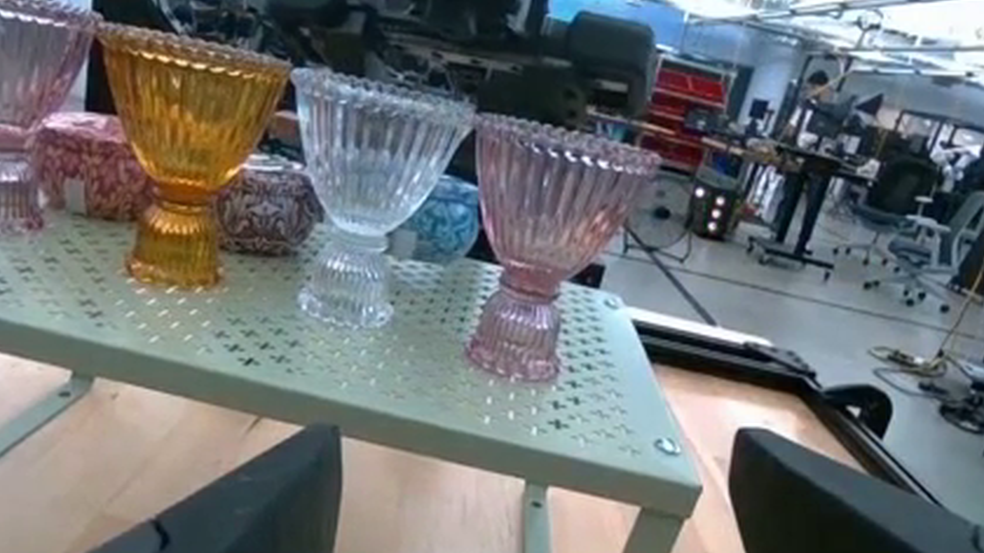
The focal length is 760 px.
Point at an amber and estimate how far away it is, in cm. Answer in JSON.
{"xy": [193, 87], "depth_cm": 25.9}
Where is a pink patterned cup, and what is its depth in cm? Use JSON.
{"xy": [563, 179], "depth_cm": 24.9}
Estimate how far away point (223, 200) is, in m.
0.338
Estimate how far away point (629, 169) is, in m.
0.254
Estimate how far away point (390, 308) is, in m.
0.315
